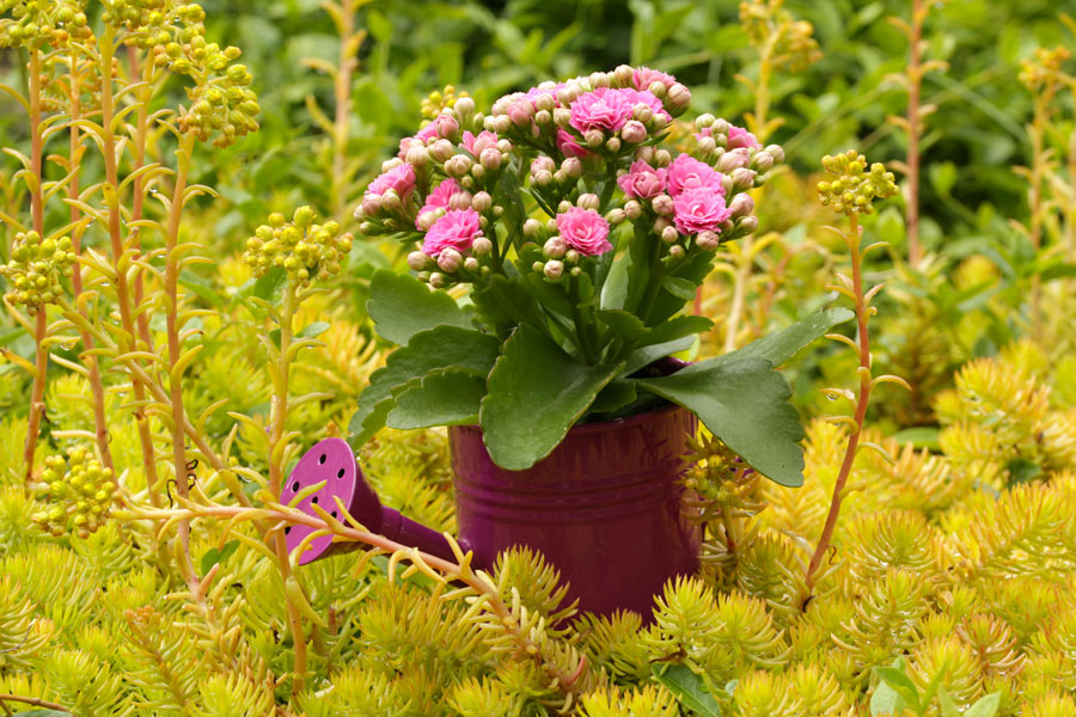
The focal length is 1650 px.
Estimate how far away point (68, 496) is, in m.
0.50
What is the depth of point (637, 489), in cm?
57.9
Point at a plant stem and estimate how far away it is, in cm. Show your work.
Pixel: (120, 251)
Edges: (105, 29), (152, 498)
Span in the image = √((152 − 105)² + (498 − 29)²) = 471 px
Real span ≈ 16.2 cm
Depth = focal length × real span / span in the image = 1650 × 16.2 / 471 = 56.8 cm
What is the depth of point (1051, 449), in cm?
70.9
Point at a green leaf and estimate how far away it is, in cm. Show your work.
Pixel: (743, 411)
Edges: (684, 368), (802, 458)
Span in the image = √((802 − 684)² + (458 − 368)²) = 148 px
Real span ≈ 5.1 cm
Depth = focal length × real span / span in the image = 1650 × 5.1 / 148 = 56.9 cm
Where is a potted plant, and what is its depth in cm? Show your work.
Pixel: (574, 319)
Edges: (540, 85), (617, 606)
Span in the image = √((617 − 540)² + (606 − 85)²) = 527 px
Real span ≈ 18.3 cm
Depth = focal length × real span / span in the image = 1650 × 18.3 / 527 = 57.3 cm
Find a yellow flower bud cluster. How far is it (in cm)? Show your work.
Pixel: (298, 246)
Edges: (246, 246), (350, 246)
Span in the image = 350 − 246 = 104 px
Real span ≈ 3.3 cm
Depth = focal length × real span / span in the image = 1650 × 3.3 / 104 = 52.4 cm
